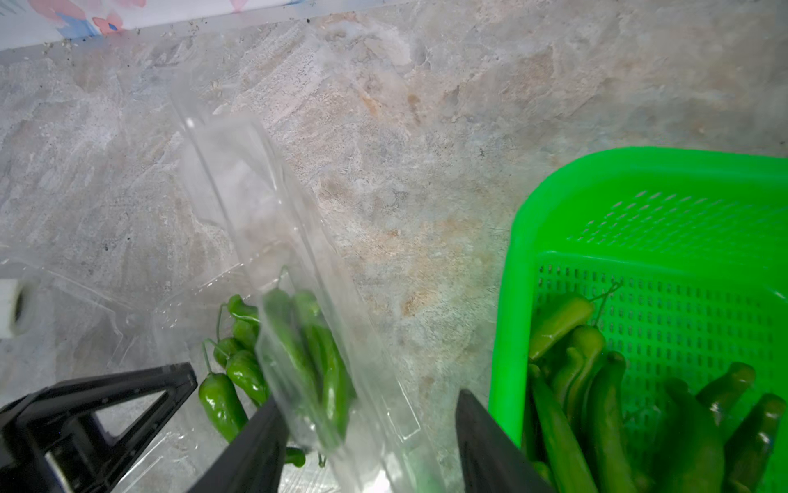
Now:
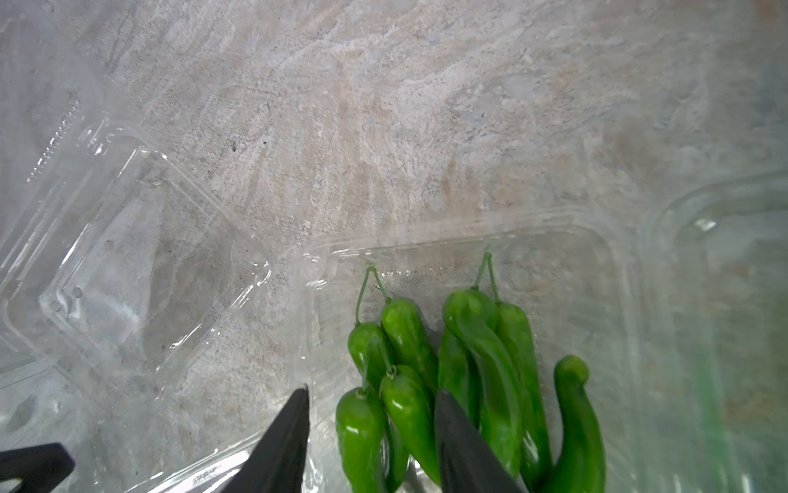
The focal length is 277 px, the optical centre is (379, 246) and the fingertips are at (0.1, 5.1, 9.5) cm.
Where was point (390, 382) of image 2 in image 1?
[229, 361]
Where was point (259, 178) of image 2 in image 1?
[128, 263]
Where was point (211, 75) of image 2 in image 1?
[80, 203]
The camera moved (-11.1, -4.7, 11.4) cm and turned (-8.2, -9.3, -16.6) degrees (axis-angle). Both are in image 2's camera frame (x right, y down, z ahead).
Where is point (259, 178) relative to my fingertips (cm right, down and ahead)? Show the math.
Match in image 1: (128, 263)
Lens distortion: small
Without the rotation = (128, 263) rotated by (8.2, 9.3, 16.6) degrees = (206, 165)
Parallax in x = 206 - 259 = -53 px
Pixels from centre = 206 - 379 = -173 px
Depth = (focal length * move right - pixels from centre * move ahead) / parallax = (277 * (-11.1) - (-173) * 11.4) / (-53) = (-3074.7 - (-1972.2)) / (-53) = -1102.5 / (-53) = 20.8 cm
Right of the camera ~ -9.0 cm
Down from the camera ~ -4.8 cm
Offset = (right, down, depth) - fingertips = (-9.0, -4.8, 20.8) - (0.1, 5.1, 9.5) = (-9.1, -9.9, 11.3) cm
Is that point where the fingertips would close? no
